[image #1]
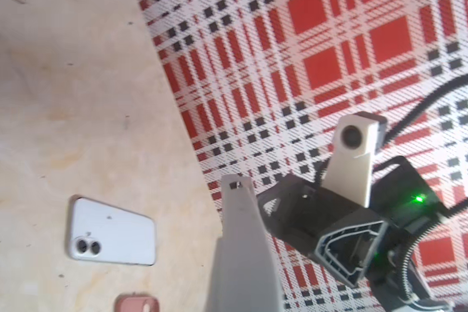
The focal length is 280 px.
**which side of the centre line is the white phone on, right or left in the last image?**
left

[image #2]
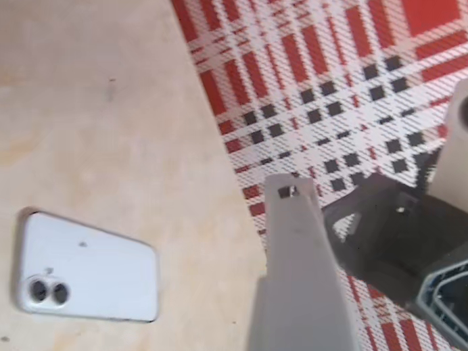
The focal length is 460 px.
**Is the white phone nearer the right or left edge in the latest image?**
left

